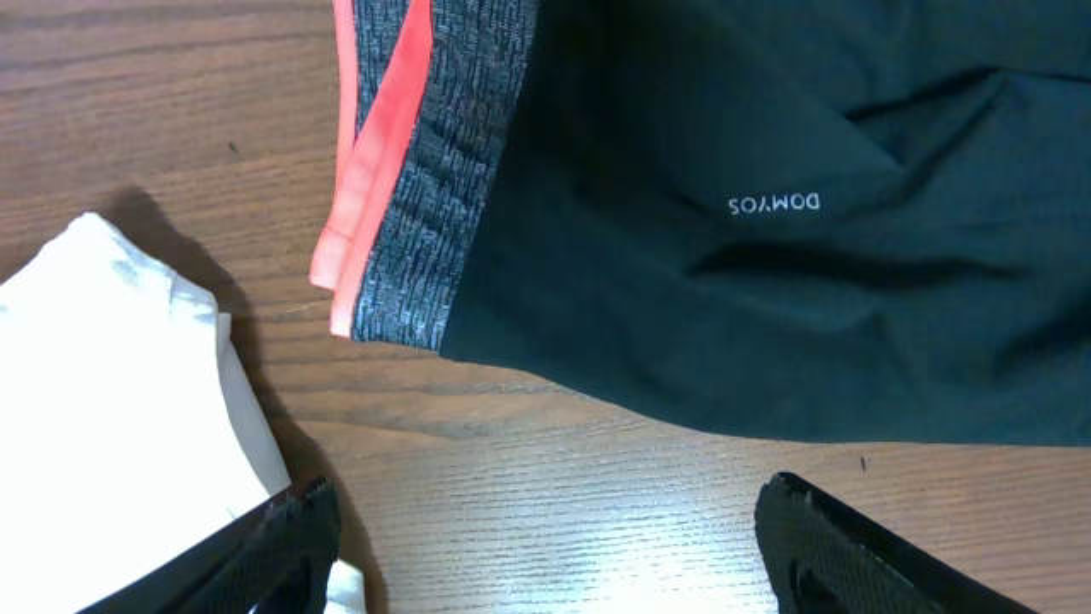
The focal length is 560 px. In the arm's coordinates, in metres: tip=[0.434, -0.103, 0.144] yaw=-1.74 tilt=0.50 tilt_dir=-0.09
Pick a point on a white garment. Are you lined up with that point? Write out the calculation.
White garment: pixel (142, 461)
Where the gripper would land: (561, 396)
Error right in the picture ≈ -0.165 m
Error up in the picture ≈ -0.025 m
Picture right, in the arm's axes = (cos(yaw), sin(yaw)) = (cos(-1.74), sin(-1.74)) = (-0.168, -0.986)
Picture up, in the arm's axes = (-sin(yaw), cos(yaw)) = (0.986, -0.168)
Move = error right · picture right + error up · picture up = -0.165 · (-0.168, -0.986) + (-0.025) · (0.986, -0.168) = (0.003, 0.167) m
New position = tip + move = (0.434, -0.103) + (0.003, 0.167) = (0.437, 0.064) m
Length of the move = √(0.003² + 0.167²) = 0.167 m
Lined up (within 0.02 m)? 0.167 ≥ 0.02, so no
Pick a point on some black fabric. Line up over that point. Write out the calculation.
Black fabric: pixel (781, 254)
Where the gripper would land: (561, 396)
Error right in the picture ≈ 0.095 m
Error up in the picture ≈ 0.063 m
Picture right, in the arm's axes = (cos(yaw), sin(yaw)) = (cos(-1.74), sin(-1.74)) = (-0.168, -0.986)
Picture up, in the arm's axes = (-sin(yaw), cos(yaw)) = (0.986, -0.168)
Move = error right · picture right + error up · picture up = 0.095 · (-0.168, -0.986) + 0.063 · (0.986, -0.168) = (0.046, -0.104) m
New position = tip + move = (0.434, -0.103) + (0.046, -0.104) = (0.480, -0.207) m
Length of the move = √(0.046² + (-0.104)²) = 0.114 m
Lined up before the move (within 0.02 m)? 0.114 ≥ 0.02, so no
